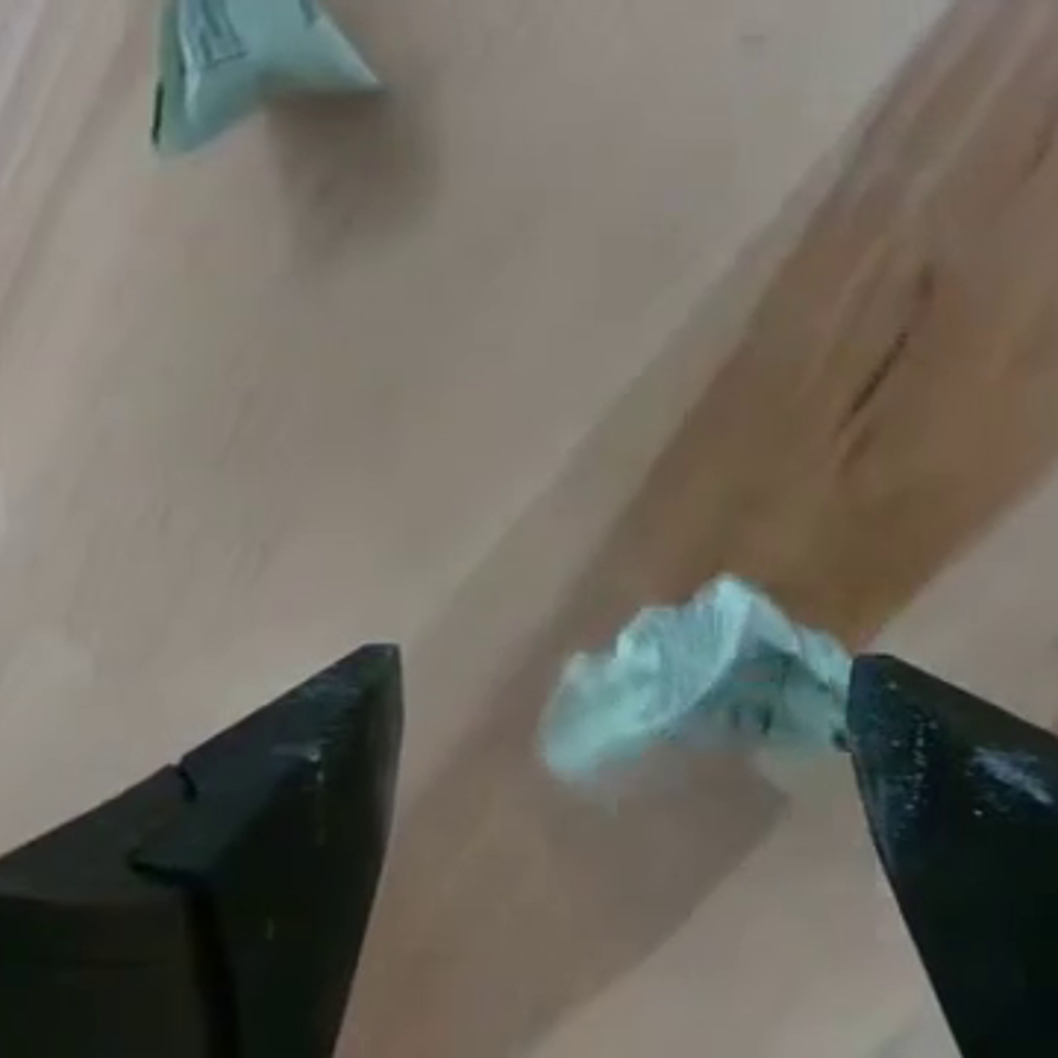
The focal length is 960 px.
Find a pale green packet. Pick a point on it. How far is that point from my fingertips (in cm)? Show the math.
Where the fingertips would meet: pixel (643, 705), depth: about 11.0 cm
Pale green packet: pixel (248, 48), depth: about 9.8 cm
Forward = object depth - fingertip depth = 9.8 - 11.0 = -1.2 cm
Right of the fingertips: about -4.2 cm
Down from the fingertips: about -7.0 cm
Straight-line distance = sqrt(forward^2 + right^2 + down^2) = sqrt((-1.2)^2 + (-4.2)^2 + (-7.0)^2) = 8.3 cm
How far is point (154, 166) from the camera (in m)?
0.108
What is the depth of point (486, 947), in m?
0.142
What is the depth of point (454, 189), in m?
0.106
